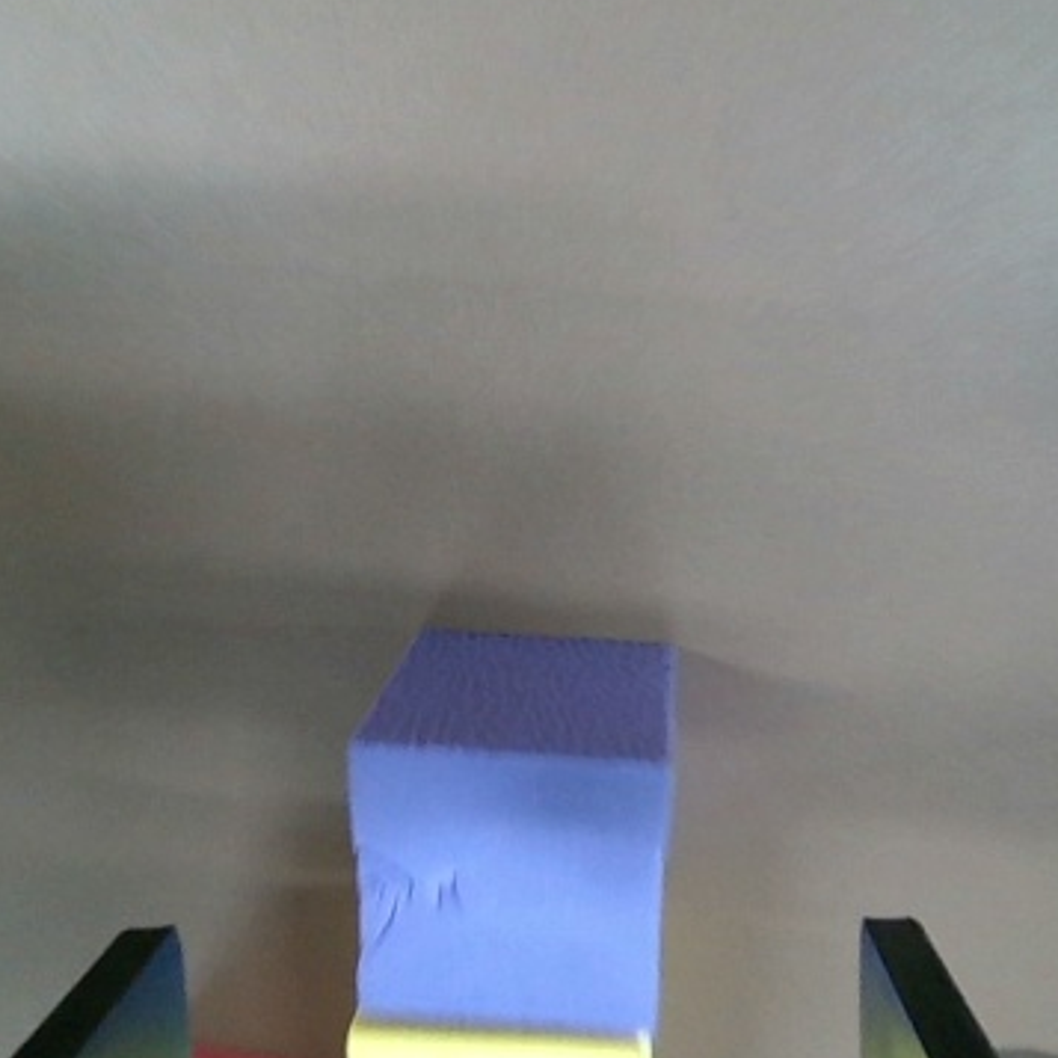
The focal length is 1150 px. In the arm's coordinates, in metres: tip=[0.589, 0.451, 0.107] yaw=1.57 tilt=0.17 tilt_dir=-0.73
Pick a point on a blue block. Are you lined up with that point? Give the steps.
Blue block: pixel (511, 760)
Where the gripper would land: (565, 800)
Gap right in the picture ~ -0.010 m
Gap up in the picture ~ 0.007 m
Picture right, in the arm's axes = (cos(yaw), sin(yaw)) = (cos(1.57), sin(1.57)) = (0.001, 1.000)
Picture up, in the arm's axes = (-sin(yaw), cos(yaw)) = (-1.000, 0.001)
Move = gap right * picture right + gap up * picture up = -0.010 * (0.001, 1.000) + 0.007 * (-1.000, 0.001) = (-0.007, -0.010) m
Goal = tip + move = (0.589, 0.451) + (-0.007, -0.010) = (0.582, 0.441) m
Length of the move = sqrt((-0.007)**2 + (-0.010)**2) = 0.012 m
Lined up (within 0.02 m)? 0.012 < 0.02, so yes
